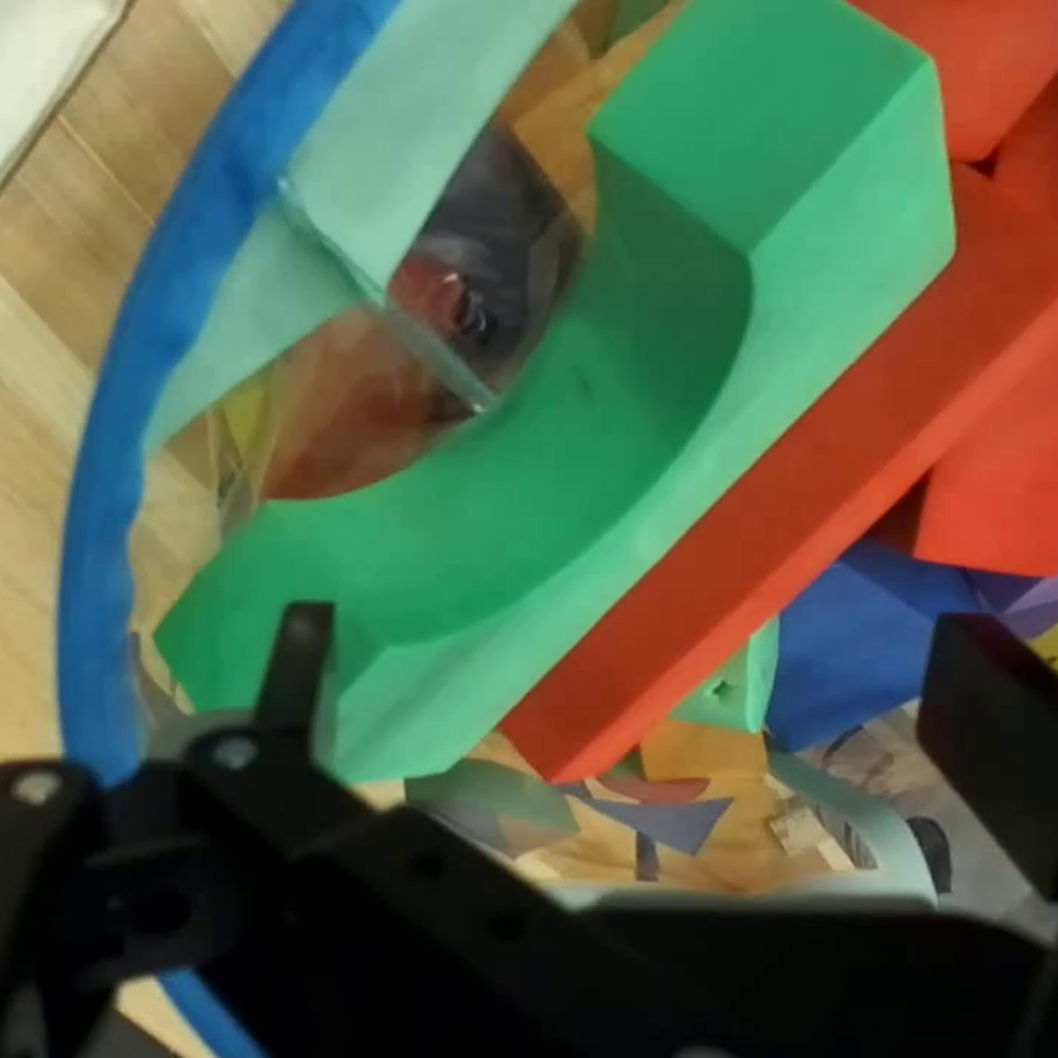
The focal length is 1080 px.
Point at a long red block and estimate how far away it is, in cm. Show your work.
Pixel: (1007, 296)
Edges: (581, 778), (1039, 216)
Size in pixels = √((1039 - 581)² + (778 - 216)²) = 725 px
True size ≈ 14.3 cm
Depth = focal length × true size / size in pixels = 1080 × 14.3 / 725 = 21.3 cm
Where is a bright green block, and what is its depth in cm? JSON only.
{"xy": [772, 240], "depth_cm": 15.7}
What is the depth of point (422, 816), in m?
0.096
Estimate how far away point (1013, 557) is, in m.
0.241
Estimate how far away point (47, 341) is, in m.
0.386
